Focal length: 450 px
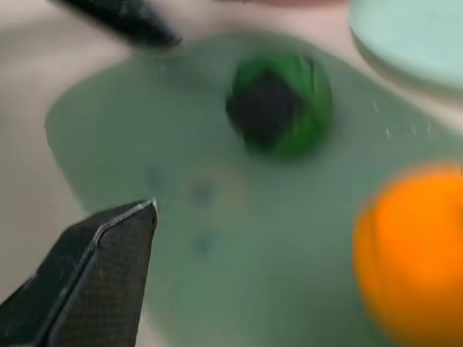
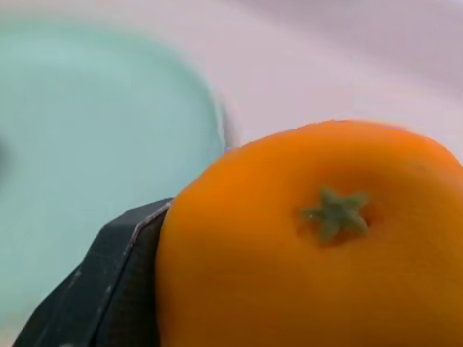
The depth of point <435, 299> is 0.061 meters.
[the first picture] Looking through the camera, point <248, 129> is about 0.245 meters away.
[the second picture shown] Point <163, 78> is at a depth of 0.252 meters.
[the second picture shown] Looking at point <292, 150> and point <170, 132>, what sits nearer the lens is point <292, 150>.
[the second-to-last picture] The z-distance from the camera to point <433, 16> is 0.379 meters.
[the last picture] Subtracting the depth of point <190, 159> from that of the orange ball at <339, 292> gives -0.150 meters.
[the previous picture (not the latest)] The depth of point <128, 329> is 0.082 meters.
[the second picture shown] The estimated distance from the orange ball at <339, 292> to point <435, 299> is 0.013 meters.
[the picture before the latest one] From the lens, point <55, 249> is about 0.073 meters away.
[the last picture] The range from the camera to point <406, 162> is 0.072 meters.
